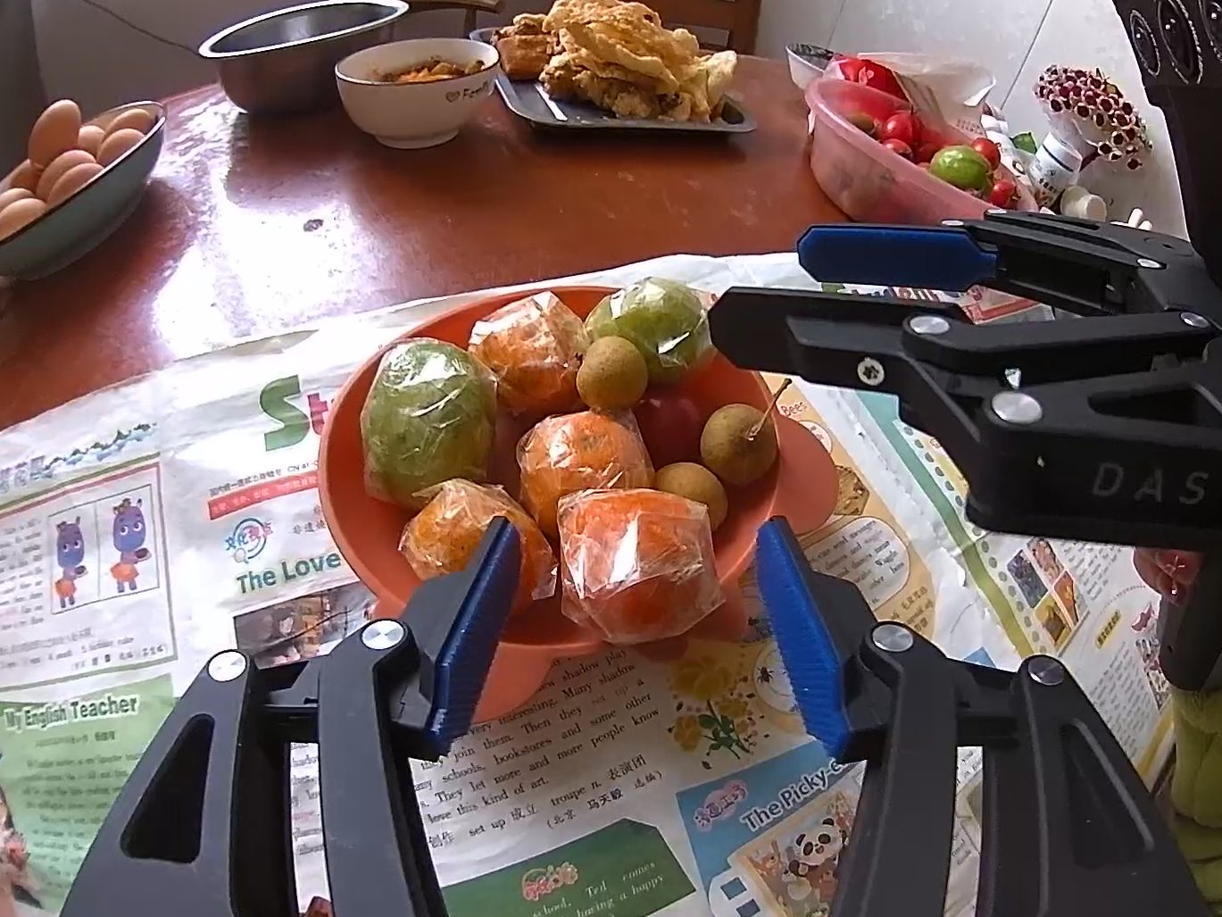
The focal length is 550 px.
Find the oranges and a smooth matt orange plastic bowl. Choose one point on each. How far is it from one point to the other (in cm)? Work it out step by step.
Oranges: pixel (637, 567), depth ≈ 11.4 cm
Smooth matt orange plastic bowl: pixel (339, 454), depth ≈ 15.2 cm
Difference in the image plane ≈ 9.3 cm
Depth difference = 15.2 − 11.4 = 3.8 cm
Distance = √(difference in the image plane² + depth difference²) = √(9.3² + 3.8²) = 10.0 cm
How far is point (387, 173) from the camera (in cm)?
29.9
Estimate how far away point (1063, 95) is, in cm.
47.2
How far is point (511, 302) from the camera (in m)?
0.210
